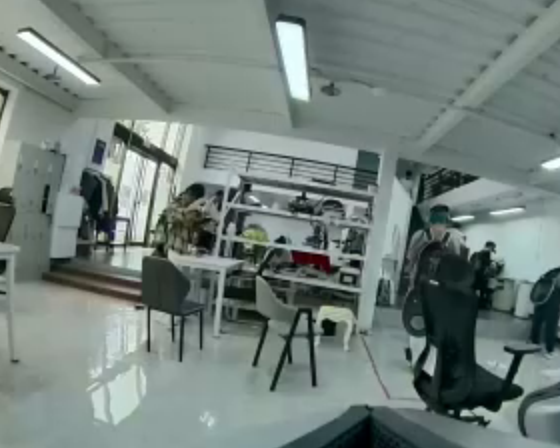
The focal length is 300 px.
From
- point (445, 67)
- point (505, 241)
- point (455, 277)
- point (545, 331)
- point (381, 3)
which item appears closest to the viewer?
point (455, 277)

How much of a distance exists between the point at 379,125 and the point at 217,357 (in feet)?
11.48

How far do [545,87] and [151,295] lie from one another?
3.84m

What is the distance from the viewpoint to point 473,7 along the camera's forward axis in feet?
5.23

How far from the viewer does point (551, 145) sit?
284.5 centimetres

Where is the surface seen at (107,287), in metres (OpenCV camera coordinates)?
(-2.435, 0.811, 4.116)

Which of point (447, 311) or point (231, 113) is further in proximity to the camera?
point (231, 113)

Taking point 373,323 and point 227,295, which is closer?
point 227,295

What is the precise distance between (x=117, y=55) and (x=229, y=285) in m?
2.94

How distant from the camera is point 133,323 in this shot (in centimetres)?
313.9

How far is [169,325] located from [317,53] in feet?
10.33

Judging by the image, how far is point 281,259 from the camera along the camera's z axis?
4.00 metres

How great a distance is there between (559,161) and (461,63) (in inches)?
63.67

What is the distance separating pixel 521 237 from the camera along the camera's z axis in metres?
4.13

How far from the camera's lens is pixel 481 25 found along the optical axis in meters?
1.71

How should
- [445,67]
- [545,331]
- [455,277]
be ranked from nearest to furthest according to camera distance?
[455,277]
[445,67]
[545,331]

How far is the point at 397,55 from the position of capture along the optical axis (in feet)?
7.95

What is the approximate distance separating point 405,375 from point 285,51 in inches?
116.14

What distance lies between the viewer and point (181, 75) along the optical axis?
12.064 ft

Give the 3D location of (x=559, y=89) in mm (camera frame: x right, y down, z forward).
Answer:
(2400, -1348, 1903)

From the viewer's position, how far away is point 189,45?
3004mm

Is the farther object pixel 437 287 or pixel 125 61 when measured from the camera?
pixel 125 61

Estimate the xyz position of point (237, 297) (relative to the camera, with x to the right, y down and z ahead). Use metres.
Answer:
(-0.495, 0.803, 3.387)
